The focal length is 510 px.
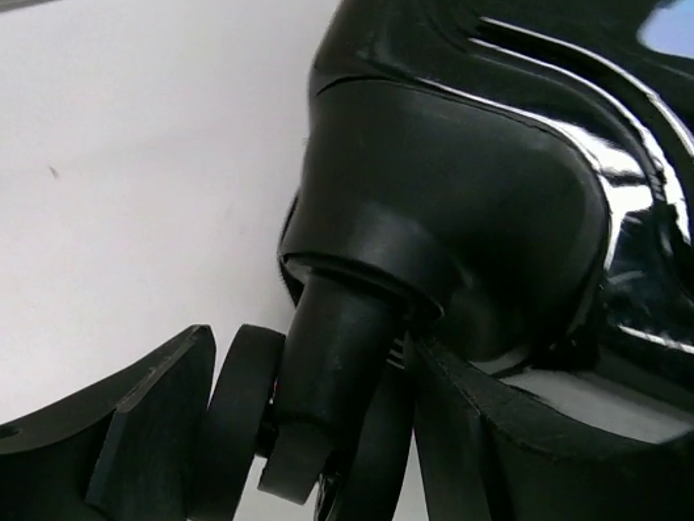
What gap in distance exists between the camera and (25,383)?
316 millimetres

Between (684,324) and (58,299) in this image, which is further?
(58,299)

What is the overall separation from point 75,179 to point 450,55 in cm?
31.4

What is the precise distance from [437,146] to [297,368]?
62 mm

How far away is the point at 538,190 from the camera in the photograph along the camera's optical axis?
0.126 meters

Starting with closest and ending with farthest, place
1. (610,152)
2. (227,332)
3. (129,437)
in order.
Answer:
1. (129,437)
2. (610,152)
3. (227,332)

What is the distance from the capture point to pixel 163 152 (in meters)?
0.361

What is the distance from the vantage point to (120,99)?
37.5cm

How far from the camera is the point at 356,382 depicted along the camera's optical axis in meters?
0.117

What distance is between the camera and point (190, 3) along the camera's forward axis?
39.8cm

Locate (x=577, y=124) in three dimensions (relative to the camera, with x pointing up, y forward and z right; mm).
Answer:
(33, 126, 56)

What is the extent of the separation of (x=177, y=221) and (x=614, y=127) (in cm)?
28.4

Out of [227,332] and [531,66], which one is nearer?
[531,66]

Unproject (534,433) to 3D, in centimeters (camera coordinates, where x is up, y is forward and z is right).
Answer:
(-2.4, 7.2, 2.6)

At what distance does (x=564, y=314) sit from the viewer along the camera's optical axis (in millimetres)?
134

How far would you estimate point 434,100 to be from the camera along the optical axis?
126 mm

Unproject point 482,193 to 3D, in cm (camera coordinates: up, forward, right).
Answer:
(1.6, 12.5, 3.2)

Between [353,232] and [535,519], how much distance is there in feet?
0.240

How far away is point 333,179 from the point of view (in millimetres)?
127

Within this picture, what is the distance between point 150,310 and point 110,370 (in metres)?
0.045

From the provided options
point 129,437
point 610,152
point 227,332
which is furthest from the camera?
point 227,332

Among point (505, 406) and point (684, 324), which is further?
point (684, 324)

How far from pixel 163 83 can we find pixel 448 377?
350mm
